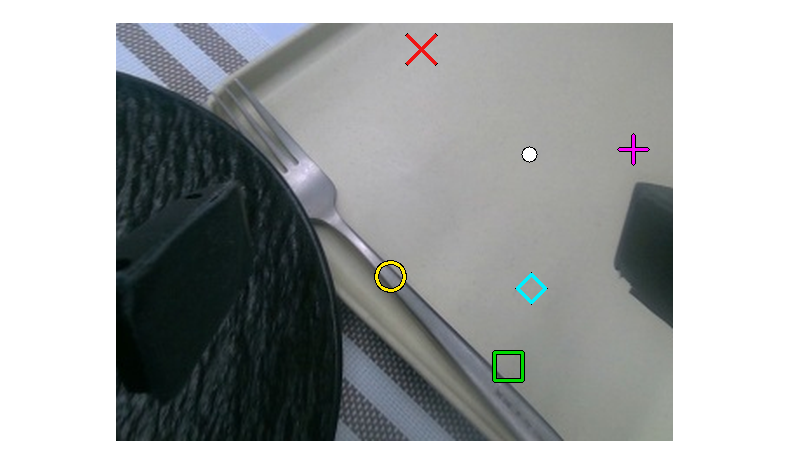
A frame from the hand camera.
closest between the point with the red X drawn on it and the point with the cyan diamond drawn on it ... the point with the cyan diamond drawn on it
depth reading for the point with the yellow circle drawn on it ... 0.150 meters
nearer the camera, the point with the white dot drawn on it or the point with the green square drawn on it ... the point with the green square drawn on it
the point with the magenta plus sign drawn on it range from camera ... 0.192 meters
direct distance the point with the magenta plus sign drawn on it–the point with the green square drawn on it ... 0.132 meters
